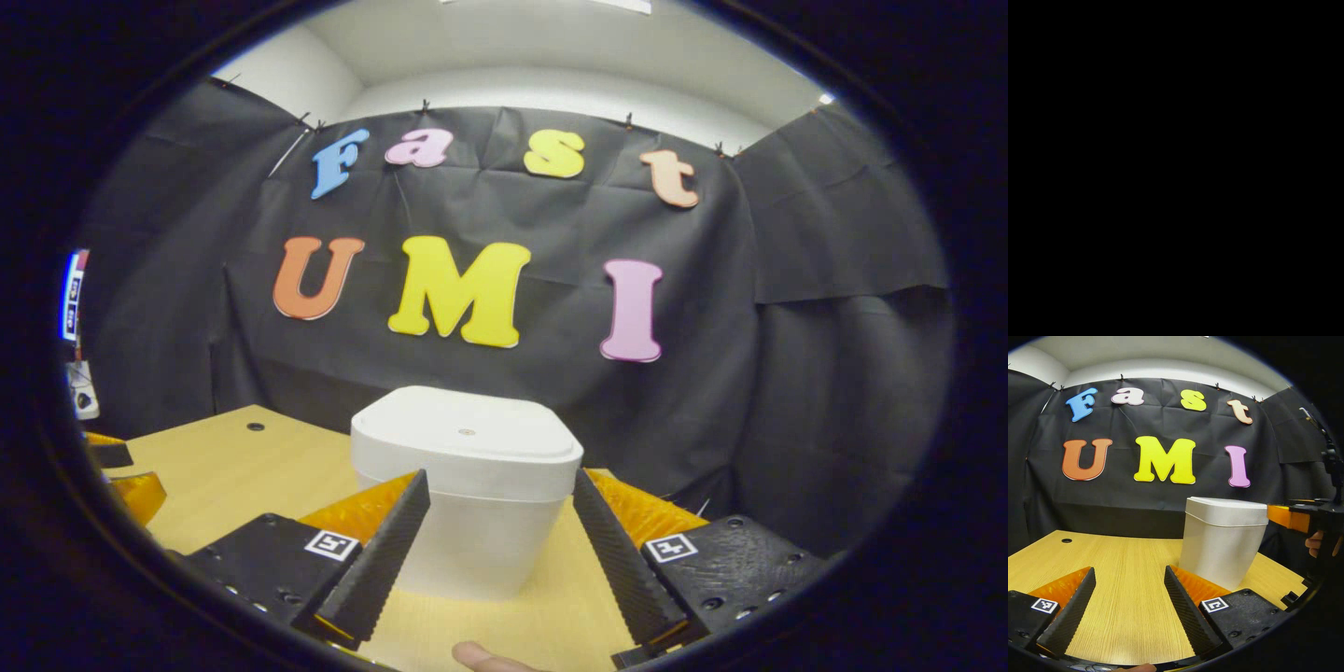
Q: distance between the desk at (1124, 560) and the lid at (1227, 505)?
40.1 cm
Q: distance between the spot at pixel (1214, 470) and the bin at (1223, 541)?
64.7 cm
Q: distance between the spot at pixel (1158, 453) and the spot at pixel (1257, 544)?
69.5 cm
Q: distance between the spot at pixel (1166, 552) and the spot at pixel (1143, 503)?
31.0 cm
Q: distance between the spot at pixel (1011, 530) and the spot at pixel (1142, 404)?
119.5 cm
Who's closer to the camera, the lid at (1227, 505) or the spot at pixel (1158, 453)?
The lid at (1227, 505)
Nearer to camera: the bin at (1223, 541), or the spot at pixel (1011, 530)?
The bin at (1223, 541)
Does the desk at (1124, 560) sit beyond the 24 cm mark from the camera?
Yes
